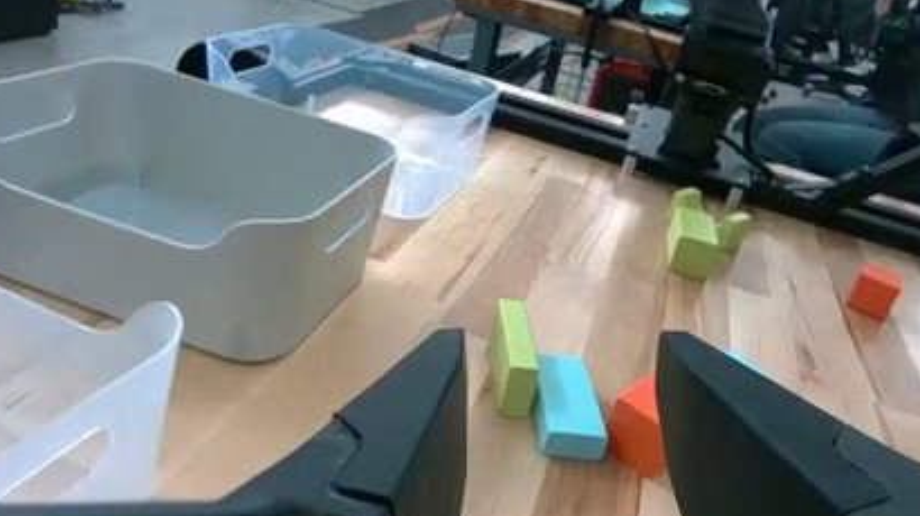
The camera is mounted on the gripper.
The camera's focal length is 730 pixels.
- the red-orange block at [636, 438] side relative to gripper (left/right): right
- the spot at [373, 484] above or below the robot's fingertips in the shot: below
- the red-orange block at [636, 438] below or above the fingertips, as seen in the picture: below
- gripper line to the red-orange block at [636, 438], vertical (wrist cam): 15 cm down
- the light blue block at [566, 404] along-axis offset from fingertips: 21 cm
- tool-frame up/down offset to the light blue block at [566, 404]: 14 cm down
